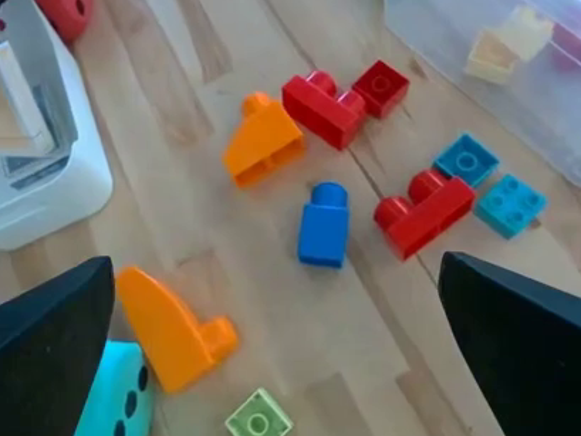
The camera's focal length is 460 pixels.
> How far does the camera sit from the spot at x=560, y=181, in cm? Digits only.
35.4
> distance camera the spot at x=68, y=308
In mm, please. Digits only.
80
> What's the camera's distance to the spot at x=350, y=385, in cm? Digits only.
32.8
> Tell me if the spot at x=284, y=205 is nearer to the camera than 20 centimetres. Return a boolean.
False
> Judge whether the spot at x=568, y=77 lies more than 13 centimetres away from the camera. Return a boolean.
True
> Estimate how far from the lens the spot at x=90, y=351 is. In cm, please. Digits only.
8.9
